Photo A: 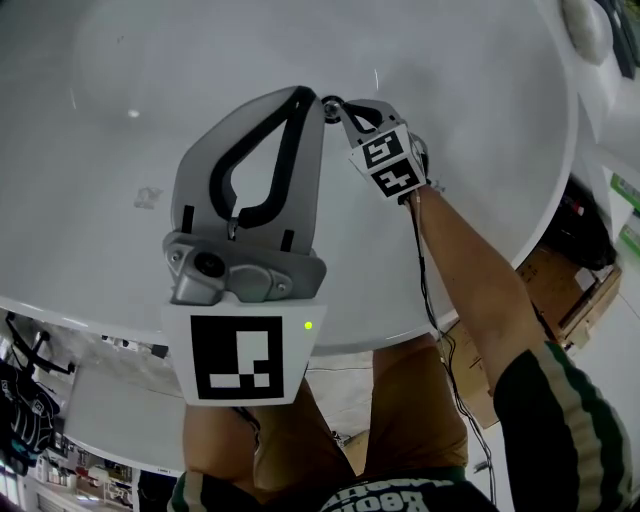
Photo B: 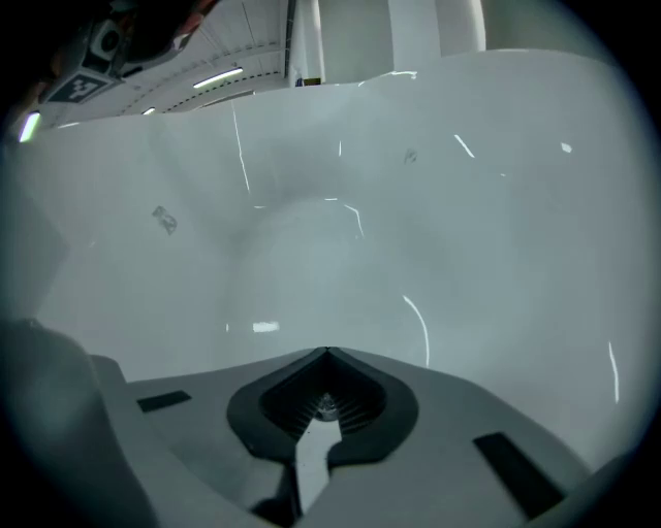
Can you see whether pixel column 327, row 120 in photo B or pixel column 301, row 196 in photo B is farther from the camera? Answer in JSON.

{"value": "pixel column 301, row 196 in photo B"}

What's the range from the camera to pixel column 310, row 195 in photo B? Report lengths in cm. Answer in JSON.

{"value_cm": 54}

